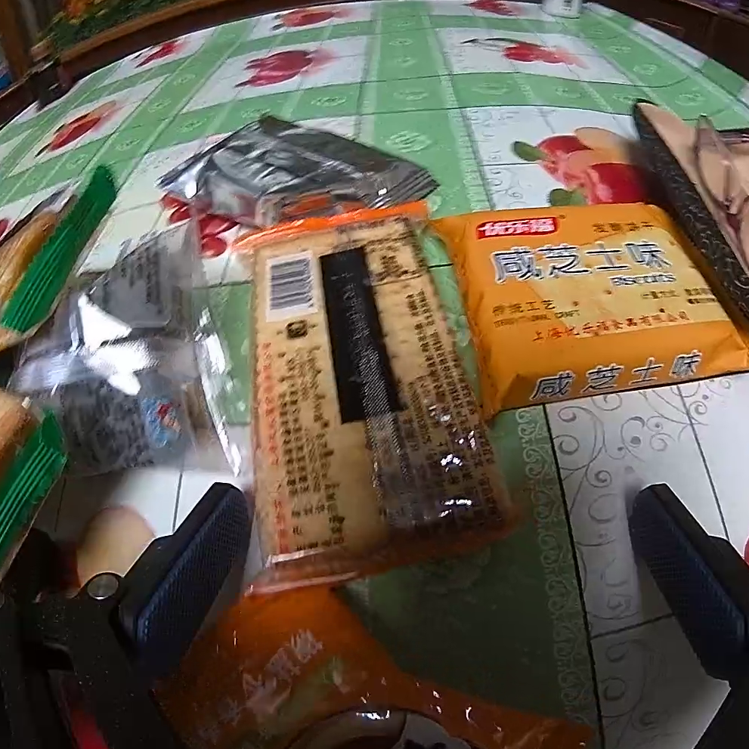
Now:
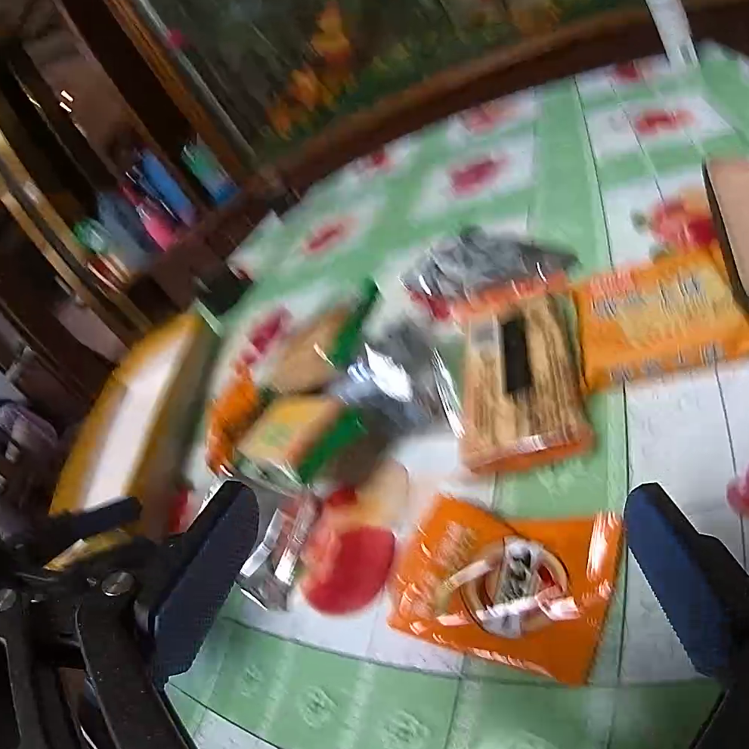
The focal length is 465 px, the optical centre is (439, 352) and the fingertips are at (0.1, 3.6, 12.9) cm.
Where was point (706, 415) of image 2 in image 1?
[679, 463]
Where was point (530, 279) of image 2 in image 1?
[370, 201]
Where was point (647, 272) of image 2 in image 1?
[572, 223]
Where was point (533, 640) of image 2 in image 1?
out of view
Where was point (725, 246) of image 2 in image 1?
[686, 211]
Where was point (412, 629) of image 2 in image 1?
out of view
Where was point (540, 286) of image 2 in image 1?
[390, 213]
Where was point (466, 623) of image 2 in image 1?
out of view
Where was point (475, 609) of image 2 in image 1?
out of view
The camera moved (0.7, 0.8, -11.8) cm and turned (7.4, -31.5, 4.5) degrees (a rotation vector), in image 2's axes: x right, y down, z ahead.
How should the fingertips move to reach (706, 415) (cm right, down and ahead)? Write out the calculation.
Match in image 1: (679, 463)
Lens distortion: large, but it mostly cancels out here
With the camera's turn undone = (679, 463) rotated by (-7.4, 31.5, -4.5) degrees = (1270, 592)
Disparity in x = 1270 - 706 = 564 px
Pixels from centre = 1270 - 439 = 831 px
Depth = (focal length * move right - pixels from centre * move ahead) / disparity = (465 * 0.7 - 831 * (-11.8)) / 564 = (325.5 - (-9805.8)) / 564 = 10131.3 / 564 = 18.0 cm
Right of the camera: about 11.8 cm
Down from the camera: about 2.8 cm
From the fingertips = (right, down, depth) - fingertips = (11.8, 2.8, 18.0) - (0.1, 3.6, 12.9) = (11.7, -0.8, 5.1) cm
Between the fingers? no
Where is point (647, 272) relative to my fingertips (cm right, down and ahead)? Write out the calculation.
Match in image 1: (572, 223)
Lens distortion: large, but it mostly cancels out here
With the camera's turn undone = (572, 223) rotated by (-7.4, 31.5, -4.5) degrees = (917, 223)
Disparity in x = 917 - 647 = 270 px
Pixels from centre = 917 - 439 = 478 px
Depth = (focal length * move right - pixels from centre * move ahead) / disparity = (465 * 0.7 - 478 * (-11.8)) / 270 = (325.5 - (-5640.4)) / 270 = 5965.9 / 270 = 22.1 cm
Right of the camera: about 10.7 cm
Down from the camera: about -4.1 cm
From the fingertips = (right, down, depth) - fingertips = (10.7, -4.1, 22.1) - (0.1, 3.6, 12.9) = (10.6, -7.7, 9.2) cm
Between the fingers? no
